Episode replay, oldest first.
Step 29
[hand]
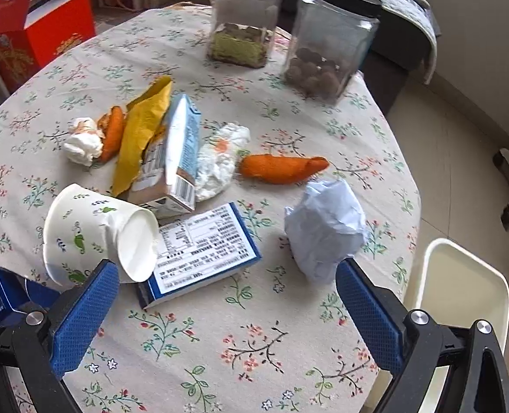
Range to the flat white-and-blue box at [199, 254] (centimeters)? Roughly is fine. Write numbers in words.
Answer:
twenty centimetres
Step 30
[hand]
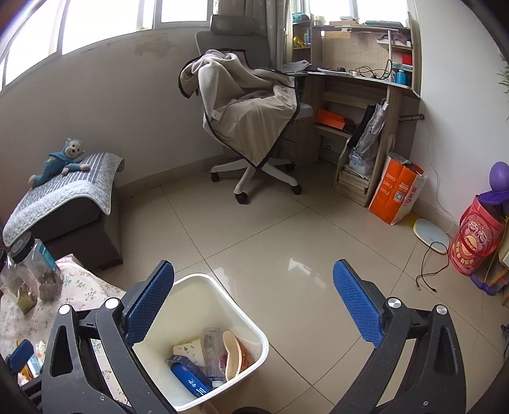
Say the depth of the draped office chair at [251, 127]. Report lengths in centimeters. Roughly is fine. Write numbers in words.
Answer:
seventy-five centimetres
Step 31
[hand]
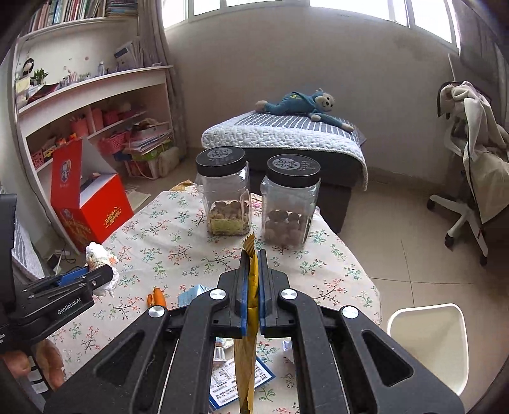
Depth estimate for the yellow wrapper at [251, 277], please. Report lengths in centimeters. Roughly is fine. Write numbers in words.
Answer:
ten centimetres
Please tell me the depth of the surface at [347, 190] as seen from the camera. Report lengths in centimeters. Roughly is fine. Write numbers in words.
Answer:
fifty-eight centimetres
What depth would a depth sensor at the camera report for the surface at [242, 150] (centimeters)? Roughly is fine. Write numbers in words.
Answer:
thirty-five centimetres
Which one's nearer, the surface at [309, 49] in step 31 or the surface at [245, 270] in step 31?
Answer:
the surface at [245, 270] in step 31
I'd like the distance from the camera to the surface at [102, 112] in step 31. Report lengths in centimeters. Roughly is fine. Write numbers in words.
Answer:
eighty-five centimetres
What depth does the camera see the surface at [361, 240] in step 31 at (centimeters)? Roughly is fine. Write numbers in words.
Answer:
seventy-two centimetres
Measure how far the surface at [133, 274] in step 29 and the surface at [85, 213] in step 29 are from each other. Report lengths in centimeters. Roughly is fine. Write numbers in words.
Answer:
five centimetres
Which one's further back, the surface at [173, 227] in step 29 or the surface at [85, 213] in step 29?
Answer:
the surface at [173, 227] in step 29
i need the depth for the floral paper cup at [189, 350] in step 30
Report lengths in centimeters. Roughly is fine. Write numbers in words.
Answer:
thirty-nine centimetres
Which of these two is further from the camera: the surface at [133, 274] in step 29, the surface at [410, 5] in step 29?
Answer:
the surface at [410, 5] in step 29
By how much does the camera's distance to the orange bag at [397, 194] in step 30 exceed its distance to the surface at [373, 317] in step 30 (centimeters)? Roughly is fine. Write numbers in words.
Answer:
seventy-three centimetres
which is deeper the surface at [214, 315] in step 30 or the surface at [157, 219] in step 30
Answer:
the surface at [157, 219] in step 30
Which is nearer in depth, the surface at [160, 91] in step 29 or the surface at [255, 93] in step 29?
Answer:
the surface at [160, 91] in step 29
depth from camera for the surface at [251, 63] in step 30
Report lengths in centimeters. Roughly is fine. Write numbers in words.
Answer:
one hundred centimetres
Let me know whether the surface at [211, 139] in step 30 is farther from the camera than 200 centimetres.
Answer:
no
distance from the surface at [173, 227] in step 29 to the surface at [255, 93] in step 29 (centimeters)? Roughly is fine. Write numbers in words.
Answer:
twenty-one centimetres
